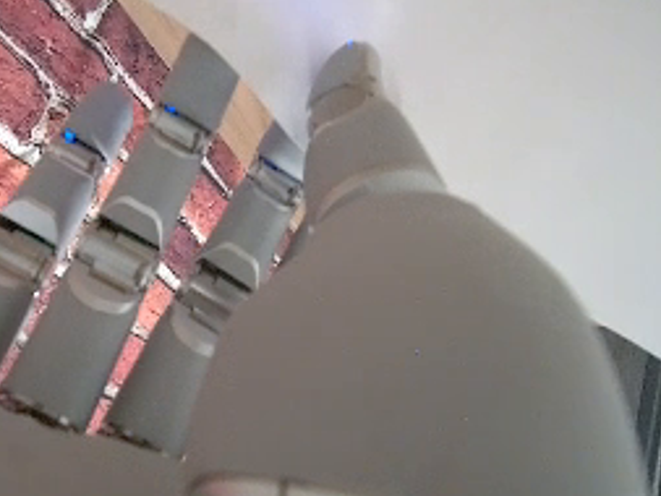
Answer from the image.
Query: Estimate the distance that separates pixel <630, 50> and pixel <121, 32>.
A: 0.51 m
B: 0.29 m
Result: A
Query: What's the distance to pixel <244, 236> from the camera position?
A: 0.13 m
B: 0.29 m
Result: A
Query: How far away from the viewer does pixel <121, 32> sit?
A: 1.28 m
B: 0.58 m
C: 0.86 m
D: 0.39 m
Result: B
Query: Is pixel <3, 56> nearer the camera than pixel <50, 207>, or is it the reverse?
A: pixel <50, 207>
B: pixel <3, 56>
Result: A
